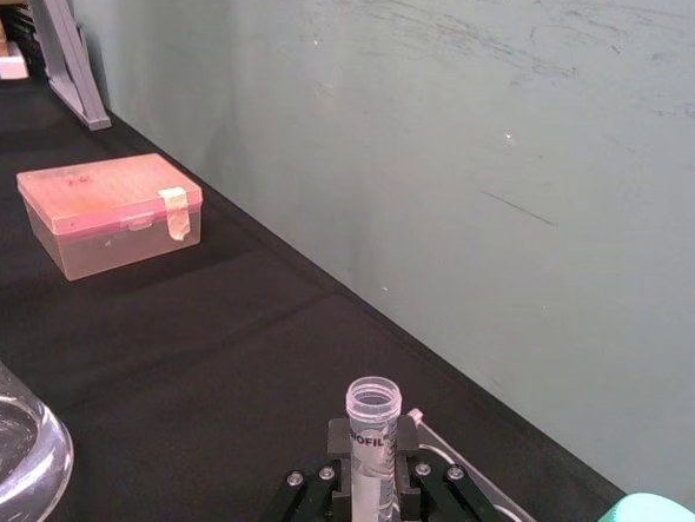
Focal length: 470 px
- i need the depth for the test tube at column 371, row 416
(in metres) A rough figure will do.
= 0.14
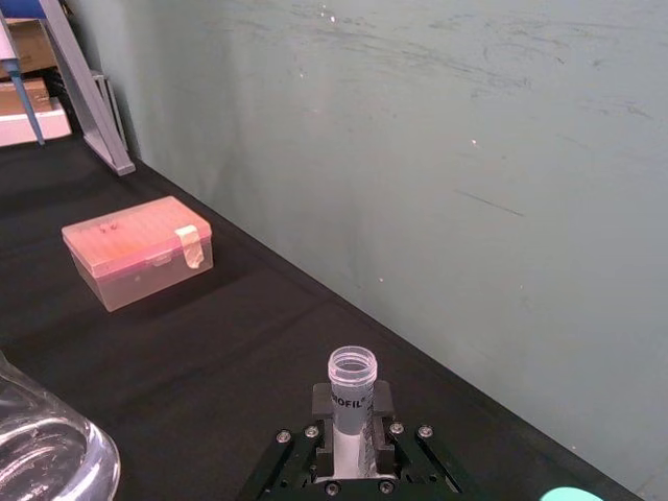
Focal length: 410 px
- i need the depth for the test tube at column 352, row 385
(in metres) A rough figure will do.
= 0.14
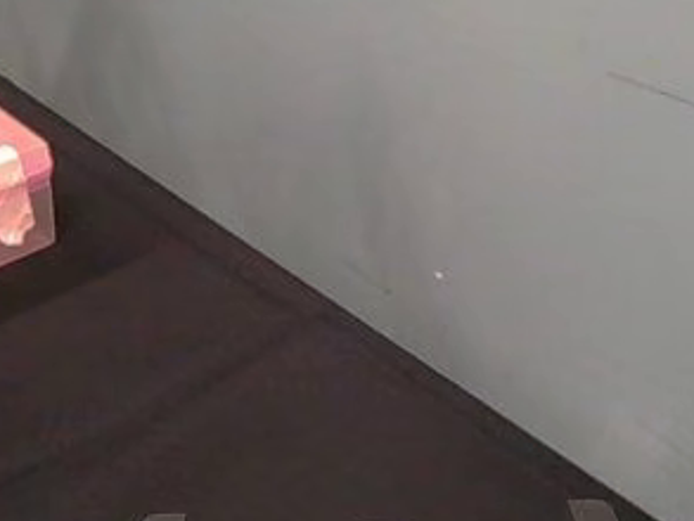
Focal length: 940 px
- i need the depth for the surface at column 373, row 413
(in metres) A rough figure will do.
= 0.36
